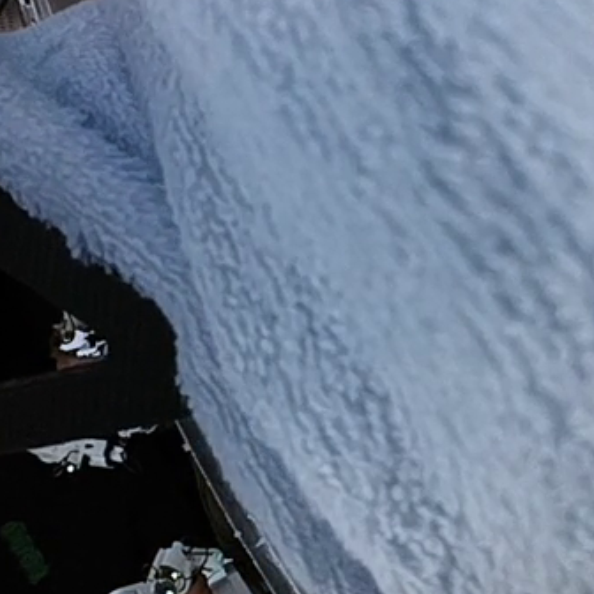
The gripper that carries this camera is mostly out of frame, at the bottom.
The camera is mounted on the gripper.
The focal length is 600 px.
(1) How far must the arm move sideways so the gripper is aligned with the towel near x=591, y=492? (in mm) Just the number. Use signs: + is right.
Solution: 15
